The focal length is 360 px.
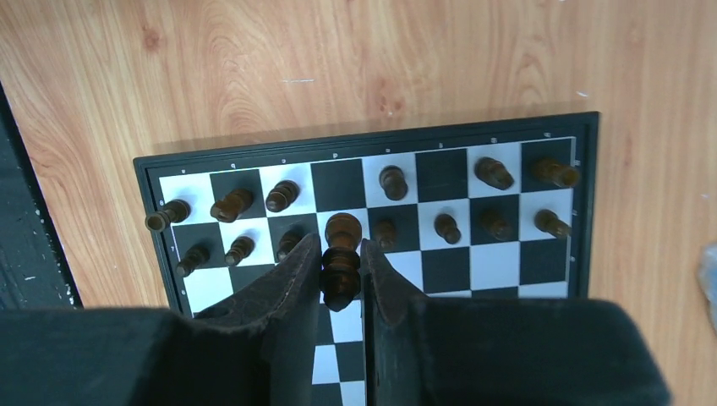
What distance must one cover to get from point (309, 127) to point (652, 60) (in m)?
0.241

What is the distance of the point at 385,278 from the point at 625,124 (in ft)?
0.842

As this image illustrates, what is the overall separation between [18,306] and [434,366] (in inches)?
16.01

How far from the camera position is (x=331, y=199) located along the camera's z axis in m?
0.254

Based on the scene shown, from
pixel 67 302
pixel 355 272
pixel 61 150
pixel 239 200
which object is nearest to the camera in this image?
pixel 355 272

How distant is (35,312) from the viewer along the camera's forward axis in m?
0.034

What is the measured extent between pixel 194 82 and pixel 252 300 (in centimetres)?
22.2

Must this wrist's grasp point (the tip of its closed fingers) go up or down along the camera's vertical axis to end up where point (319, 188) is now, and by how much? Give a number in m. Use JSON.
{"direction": "up", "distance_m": 0.027}

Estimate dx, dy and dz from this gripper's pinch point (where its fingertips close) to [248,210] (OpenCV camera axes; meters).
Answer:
(-0.070, -0.011, 0.108)

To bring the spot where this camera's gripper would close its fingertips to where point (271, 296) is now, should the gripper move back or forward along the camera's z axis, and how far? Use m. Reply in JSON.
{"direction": "back", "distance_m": 0.064}

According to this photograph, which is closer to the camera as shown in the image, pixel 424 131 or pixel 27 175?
pixel 424 131

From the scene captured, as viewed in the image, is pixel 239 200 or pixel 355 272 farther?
pixel 239 200

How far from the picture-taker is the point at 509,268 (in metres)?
0.265

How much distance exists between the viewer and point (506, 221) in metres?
0.250

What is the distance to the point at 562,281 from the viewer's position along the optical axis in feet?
0.875

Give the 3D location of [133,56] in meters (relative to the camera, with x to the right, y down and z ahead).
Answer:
(-0.156, -0.101, 0.252)

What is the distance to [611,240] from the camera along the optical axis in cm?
28.0

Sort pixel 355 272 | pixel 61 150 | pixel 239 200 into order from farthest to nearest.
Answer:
pixel 61 150 → pixel 239 200 → pixel 355 272

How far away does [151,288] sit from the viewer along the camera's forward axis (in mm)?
298

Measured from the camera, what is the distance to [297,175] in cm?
25.1

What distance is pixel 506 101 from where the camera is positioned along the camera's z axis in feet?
0.837

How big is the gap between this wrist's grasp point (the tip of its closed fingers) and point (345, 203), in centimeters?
10.6

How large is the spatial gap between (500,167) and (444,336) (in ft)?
0.710

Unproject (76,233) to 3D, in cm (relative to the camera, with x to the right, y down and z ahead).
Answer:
(-22.2, 2.6, 28.6)

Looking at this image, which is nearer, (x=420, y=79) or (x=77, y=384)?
(x=77, y=384)

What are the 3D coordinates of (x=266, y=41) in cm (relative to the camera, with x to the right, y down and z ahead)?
(-6.1, -10.9, 24.8)

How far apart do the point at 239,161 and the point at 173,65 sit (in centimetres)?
8.4
